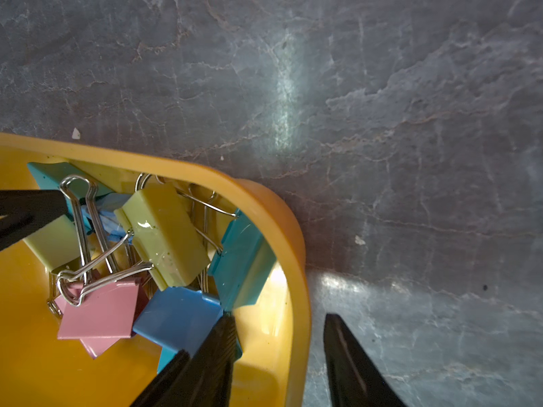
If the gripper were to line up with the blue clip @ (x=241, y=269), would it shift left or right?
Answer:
Left, as far as I can tell.
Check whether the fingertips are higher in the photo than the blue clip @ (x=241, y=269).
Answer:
No.
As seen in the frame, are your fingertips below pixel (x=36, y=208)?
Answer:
Yes.
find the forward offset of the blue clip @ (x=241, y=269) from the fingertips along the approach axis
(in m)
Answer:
Estimated 0.028 m.
